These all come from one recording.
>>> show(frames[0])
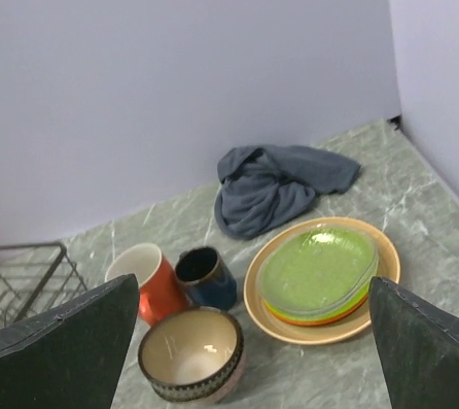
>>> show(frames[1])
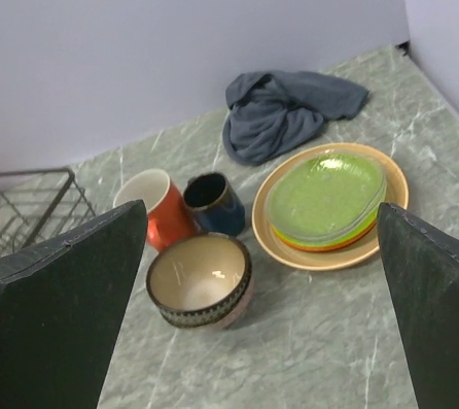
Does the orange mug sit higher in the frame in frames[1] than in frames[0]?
Yes.

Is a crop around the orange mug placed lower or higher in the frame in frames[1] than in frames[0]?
Higher.

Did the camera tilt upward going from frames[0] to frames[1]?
No.

